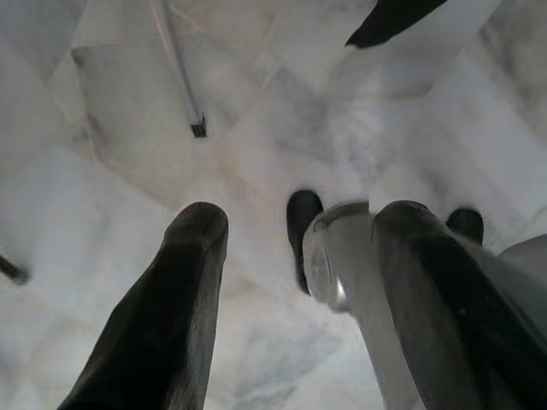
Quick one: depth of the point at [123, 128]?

23.8 inches

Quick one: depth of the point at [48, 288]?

24.9 inches

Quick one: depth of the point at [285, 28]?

23.2 inches

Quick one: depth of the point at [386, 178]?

24.2 inches

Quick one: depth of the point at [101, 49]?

23.2 inches

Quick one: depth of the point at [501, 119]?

23.9 inches

